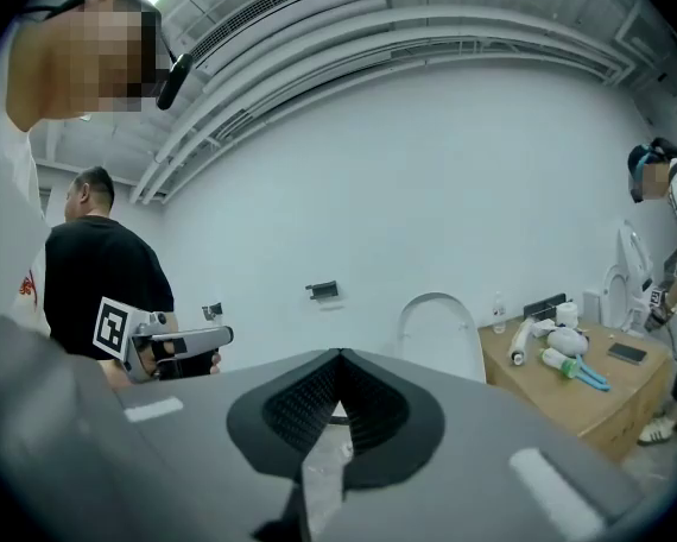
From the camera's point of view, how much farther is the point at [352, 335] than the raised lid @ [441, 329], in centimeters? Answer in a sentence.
Seen from the camera, the point at [352, 335] lies further off than the raised lid @ [441, 329] by about 40.1cm.
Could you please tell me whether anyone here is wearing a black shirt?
Yes, a man on the left.
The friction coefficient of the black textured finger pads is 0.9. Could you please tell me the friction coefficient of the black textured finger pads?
The friction coefficient of the finger pads is 0.9.
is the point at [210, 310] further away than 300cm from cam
No
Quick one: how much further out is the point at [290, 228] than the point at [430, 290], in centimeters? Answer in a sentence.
Measured from the camera, the point at [290, 228] sits behind the point at [430, 290] by 27.1cm.
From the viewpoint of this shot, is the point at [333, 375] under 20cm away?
Yes
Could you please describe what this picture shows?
A wide-angle view over a gripper shows a white-walled room with raised toilet lids, several people, and a brown box with assorted items on top.
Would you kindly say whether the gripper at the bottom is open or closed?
The gripper appears closed, with its fingertips meeting.
